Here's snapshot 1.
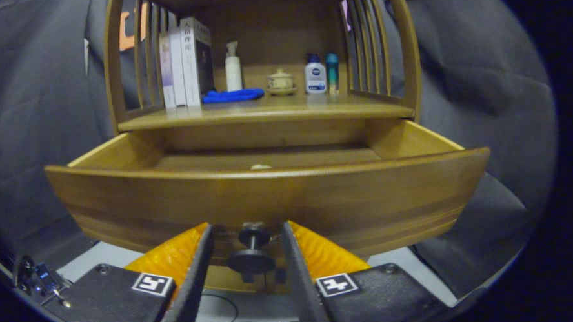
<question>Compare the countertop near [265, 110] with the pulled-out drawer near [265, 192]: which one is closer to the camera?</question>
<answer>The pulled-out drawer is closer.</answer>
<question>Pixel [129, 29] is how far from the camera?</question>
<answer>About 613mm from the camera.</answer>
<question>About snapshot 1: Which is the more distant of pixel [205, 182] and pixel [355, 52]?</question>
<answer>Probably pixel [355, 52].</answer>
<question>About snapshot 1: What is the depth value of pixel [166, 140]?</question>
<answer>Maybe 417mm.</answer>
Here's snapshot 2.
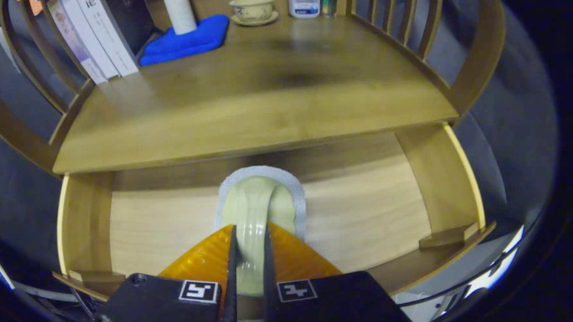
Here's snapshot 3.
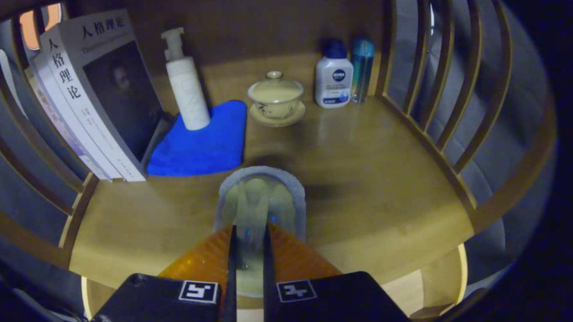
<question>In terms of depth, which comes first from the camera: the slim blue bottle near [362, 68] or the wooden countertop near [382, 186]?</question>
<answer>The wooden countertop is nearer the lens.</answer>
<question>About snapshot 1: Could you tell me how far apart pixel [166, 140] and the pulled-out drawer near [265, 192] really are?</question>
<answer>Approximately 389mm.</answer>
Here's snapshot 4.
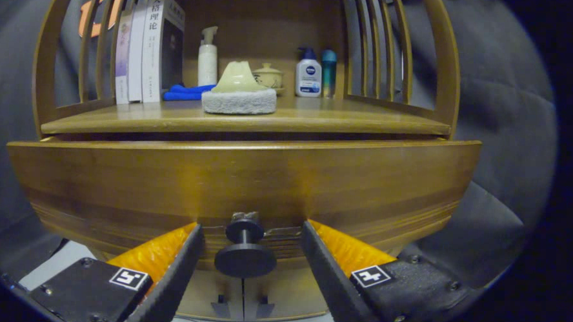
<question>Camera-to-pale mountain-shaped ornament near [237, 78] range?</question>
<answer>Looks like 171mm.</answer>
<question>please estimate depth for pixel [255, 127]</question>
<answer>About 160mm.</answer>
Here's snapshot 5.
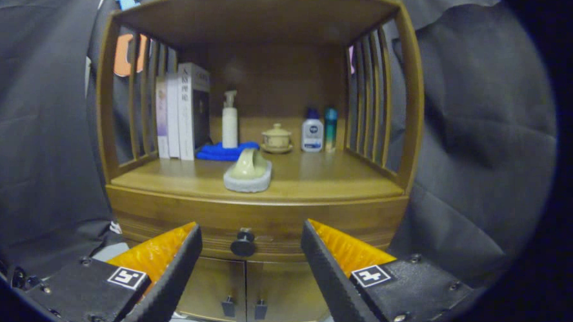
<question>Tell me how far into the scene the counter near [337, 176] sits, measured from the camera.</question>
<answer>Looks like 402mm.</answer>
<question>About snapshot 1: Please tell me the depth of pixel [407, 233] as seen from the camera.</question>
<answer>Depth: 177mm.</answer>
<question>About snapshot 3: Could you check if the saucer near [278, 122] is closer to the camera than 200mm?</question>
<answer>Nope</answer>
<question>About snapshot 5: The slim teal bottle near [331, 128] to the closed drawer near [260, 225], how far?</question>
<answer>approx 424mm</answer>
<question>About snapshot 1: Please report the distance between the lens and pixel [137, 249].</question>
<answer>It's 167mm away.</answer>
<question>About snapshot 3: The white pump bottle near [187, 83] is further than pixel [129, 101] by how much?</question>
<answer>Approximately 43mm.</answer>
